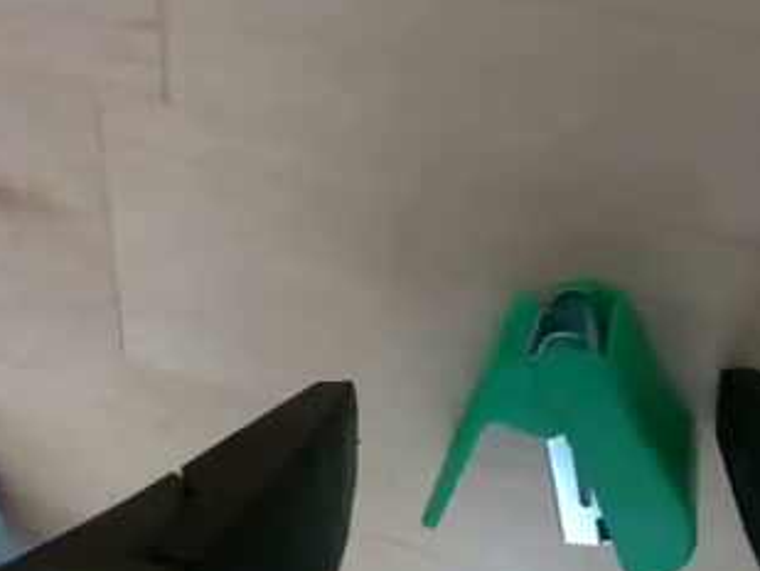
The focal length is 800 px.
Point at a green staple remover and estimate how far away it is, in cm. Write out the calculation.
Pixel: (581, 429)
Opposite edges: (472, 393), (693, 452)
Size in pixels = √((693 - 472)² + (452 - 393)²) = 229 px
Real size ≈ 3.0 cm
Distance = focal length × real size / size in pixels = 800 × 3.0 / 229 = 10.5 cm
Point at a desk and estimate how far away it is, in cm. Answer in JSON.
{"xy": [660, 40], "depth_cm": 8.8}
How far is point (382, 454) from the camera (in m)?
0.125
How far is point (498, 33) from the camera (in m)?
0.093
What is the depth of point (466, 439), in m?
0.116
